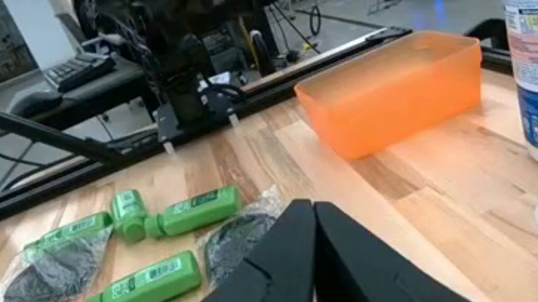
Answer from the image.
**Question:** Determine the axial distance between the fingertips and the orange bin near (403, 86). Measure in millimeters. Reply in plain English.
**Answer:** Along the gripper's pointing direction, the orange bin near (403, 86) lies ahead of the fingertips by 364 mm.

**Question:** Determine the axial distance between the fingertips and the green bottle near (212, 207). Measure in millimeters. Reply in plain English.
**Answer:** Along the gripper's pointing direction, the green bottle near (212, 207) lies ahead of the fingertips by 330 mm.

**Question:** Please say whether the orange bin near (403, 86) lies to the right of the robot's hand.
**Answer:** Yes.

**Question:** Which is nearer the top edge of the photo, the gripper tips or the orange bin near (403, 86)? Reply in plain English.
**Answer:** The orange bin near (403, 86) is closer to the top edge than the gripper tips.

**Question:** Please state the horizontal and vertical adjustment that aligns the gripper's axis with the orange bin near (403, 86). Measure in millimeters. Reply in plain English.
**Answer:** Aligning the claw with the orange bin near (403, 86) in the gripper's frame takes 122 mm to the right and 62 mm down.

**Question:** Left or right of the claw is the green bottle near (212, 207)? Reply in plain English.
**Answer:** Measured against the claw, the green bottle near (212, 207) lies left.

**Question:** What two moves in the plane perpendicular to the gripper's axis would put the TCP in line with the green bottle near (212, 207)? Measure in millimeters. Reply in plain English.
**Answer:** The in-plane displacement from the gripper axis to the green bottle near (212, 207) amounts to 66 mm to the left and 178 mm down.

